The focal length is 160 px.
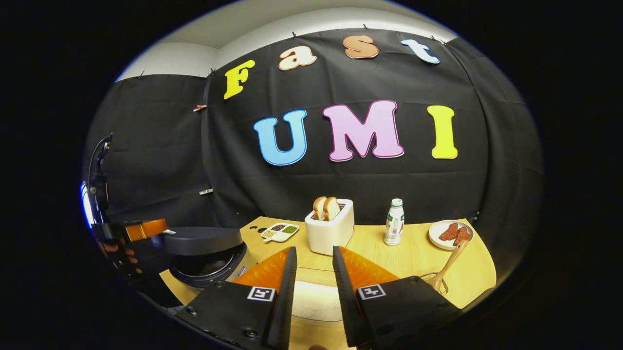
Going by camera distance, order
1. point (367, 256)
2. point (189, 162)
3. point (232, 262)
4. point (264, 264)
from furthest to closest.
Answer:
point (189, 162) → point (367, 256) → point (232, 262) → point (264, 264)

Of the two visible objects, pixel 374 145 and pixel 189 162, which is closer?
pixel 374 145

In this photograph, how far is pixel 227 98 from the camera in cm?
82.6

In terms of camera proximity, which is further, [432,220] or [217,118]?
[217,118]

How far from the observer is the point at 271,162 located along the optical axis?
2.779 feet

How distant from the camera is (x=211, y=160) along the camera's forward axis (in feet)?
2.855

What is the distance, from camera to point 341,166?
29.95 inches

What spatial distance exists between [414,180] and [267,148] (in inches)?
31.25

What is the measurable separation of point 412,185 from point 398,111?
42.0 centimetres

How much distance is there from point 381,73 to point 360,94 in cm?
20.1

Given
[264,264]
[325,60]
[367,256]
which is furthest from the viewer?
[325,60]

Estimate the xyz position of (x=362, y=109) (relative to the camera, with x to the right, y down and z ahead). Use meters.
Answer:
(0.229, -0.379, 0.668)

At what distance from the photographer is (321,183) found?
807 mm

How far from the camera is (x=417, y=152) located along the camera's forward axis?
635mm

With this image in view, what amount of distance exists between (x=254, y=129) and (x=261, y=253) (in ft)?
2.411

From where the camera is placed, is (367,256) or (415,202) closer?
(367,256)

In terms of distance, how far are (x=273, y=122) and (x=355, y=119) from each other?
43.4 cm

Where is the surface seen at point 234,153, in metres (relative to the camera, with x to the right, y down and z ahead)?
(-0.472, -0.168, 0.835)

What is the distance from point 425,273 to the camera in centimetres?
28.8

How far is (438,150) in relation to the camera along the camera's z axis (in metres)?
0.593

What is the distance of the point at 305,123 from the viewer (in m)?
0.758

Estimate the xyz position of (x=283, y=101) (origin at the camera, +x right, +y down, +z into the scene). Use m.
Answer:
(-0.175, -0.482, 0.761)

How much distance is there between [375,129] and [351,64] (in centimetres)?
44.0
